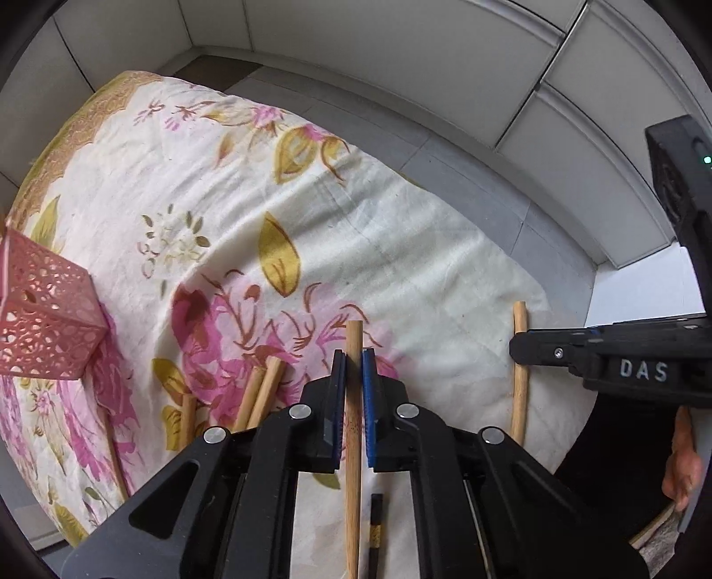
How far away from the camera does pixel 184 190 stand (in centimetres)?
16.8

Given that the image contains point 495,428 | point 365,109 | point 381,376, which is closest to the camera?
point 495,428

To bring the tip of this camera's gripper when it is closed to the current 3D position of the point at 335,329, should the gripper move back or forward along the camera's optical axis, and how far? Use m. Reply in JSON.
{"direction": "forward", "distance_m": 0.020}

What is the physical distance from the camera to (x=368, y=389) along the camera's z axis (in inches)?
3.60

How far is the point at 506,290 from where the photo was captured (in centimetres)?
15.8

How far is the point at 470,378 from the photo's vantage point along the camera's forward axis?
5.71 inches

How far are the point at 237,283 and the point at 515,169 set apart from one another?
606 millimetres

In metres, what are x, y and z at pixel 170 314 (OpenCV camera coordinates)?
(-0.113, 0.014, 0.138)

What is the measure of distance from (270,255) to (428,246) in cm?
9.5

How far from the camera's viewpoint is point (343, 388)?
0.10 meters

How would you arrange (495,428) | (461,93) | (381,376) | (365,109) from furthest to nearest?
(365,109)
(461,93)
(381,376)
(495,428)

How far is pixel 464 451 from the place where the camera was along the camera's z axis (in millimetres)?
65

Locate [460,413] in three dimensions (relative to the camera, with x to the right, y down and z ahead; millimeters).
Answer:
(61, 71, 140)

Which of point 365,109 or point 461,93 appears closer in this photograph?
point 461,93

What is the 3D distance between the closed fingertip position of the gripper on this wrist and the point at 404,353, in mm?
32

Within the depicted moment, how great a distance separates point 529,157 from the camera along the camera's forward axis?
428 mm

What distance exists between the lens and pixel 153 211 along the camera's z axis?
0.537ft

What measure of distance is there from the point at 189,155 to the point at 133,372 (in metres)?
0.17

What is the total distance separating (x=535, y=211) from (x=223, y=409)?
0.71m

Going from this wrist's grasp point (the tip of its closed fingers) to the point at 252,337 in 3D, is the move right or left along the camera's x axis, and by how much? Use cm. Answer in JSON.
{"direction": "left", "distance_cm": 5.8}

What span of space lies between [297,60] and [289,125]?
0.62m

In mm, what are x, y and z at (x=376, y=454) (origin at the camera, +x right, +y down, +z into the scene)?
(6, 45, 66)

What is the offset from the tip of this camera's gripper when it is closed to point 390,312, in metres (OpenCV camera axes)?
(0.019, -0.023, 0.022)

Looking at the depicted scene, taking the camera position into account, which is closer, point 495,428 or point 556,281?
point 495,428

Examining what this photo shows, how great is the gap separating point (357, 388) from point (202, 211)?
15.3 cm

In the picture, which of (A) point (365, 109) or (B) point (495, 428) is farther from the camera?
(A) point (365, 109)

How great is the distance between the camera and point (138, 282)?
15.0 centimetres
